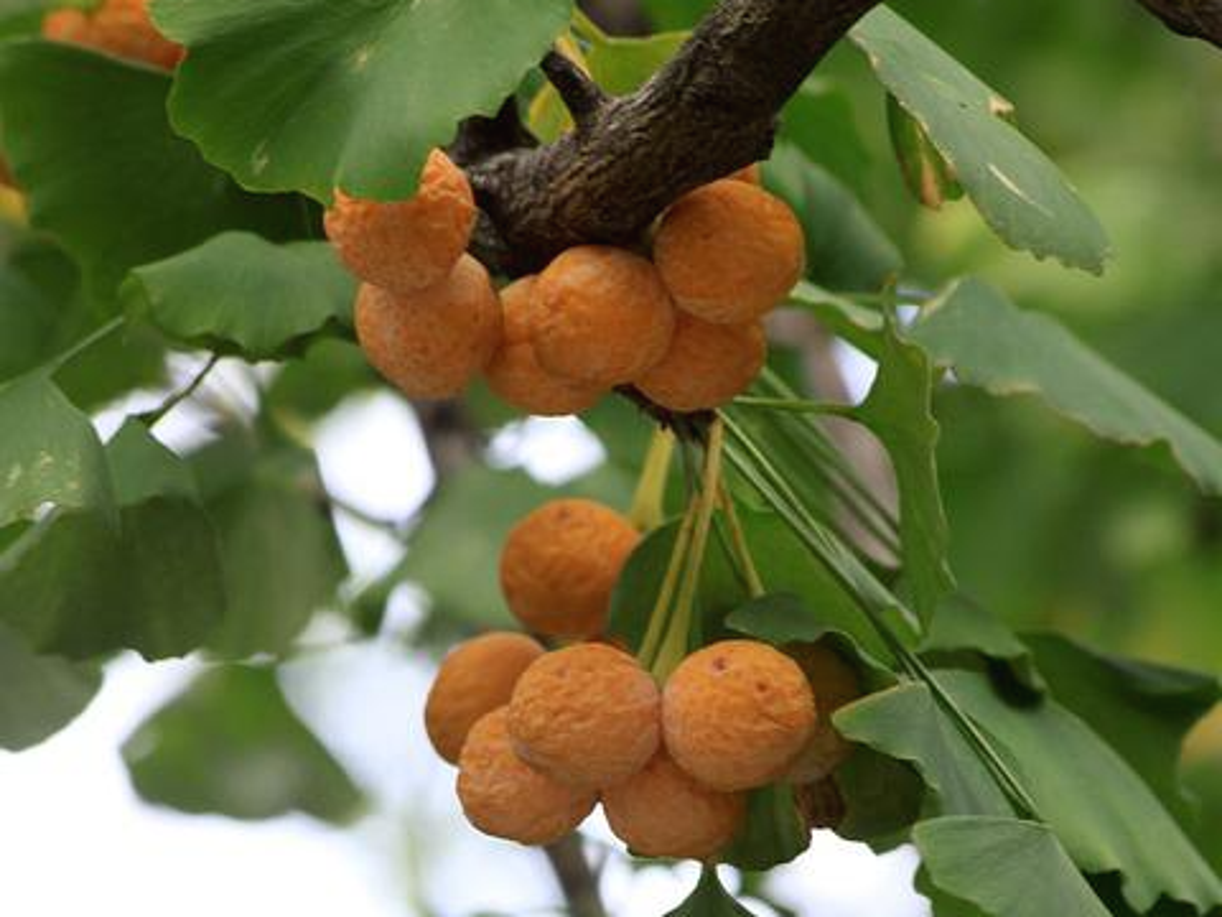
Operator: Depth estimate for the green stem at (869, 604), please. Answer in inches. Return JSON.
Robot: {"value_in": 26.9}
Operator: What depth would a depth sensor at the camera report for the sunlit leaf at (983, 146)? Answer in inches. Return JSON.
Robot: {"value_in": 24.9}
Operator: How much distance lies between the fruit stem at (693, 556) and the ripe yellow fruit at (737, 714), point to point? Answer in inches. Return JSON.
Robot: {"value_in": 1.8}
Operator: Along the viewing direction, how far away is the ripe yellow fruit at (737, 714)? Answer in inches. Return JSON.
Robot: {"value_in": 24.4}
Operator: What distance is pixel (729, 559) from the camera at? Answer in inches. Return JSON.
Robot: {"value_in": 27.0}
Operator: How distant is the green stem at (869, 604) from the sunlit leaf at (983, 146)? Answer in inches. Return JSON.
Robot: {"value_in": 3.6}
Operator: Relative to the camera, is pixel (927, 87) farther off than pixel (100, 1)? Return JSON.
Robot: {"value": false}
